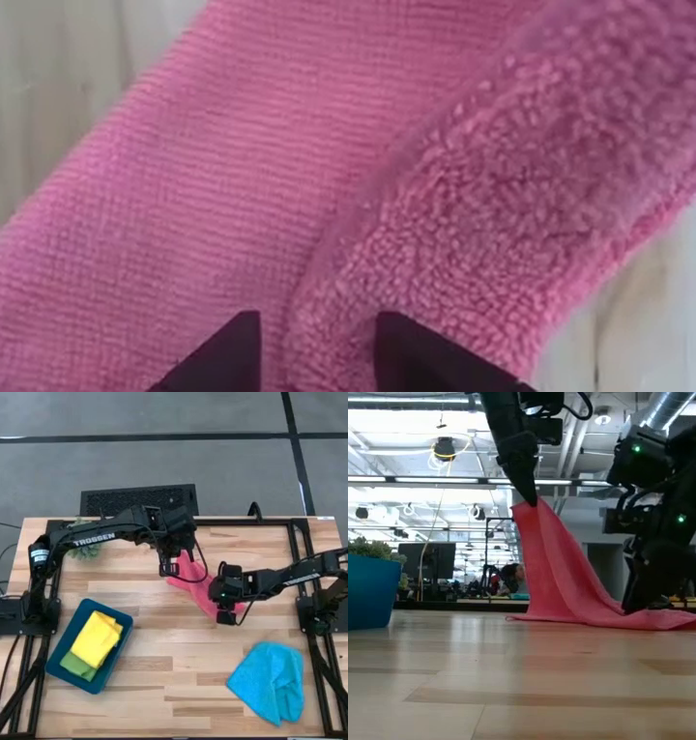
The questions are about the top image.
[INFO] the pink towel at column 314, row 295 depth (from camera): 11 centimeters
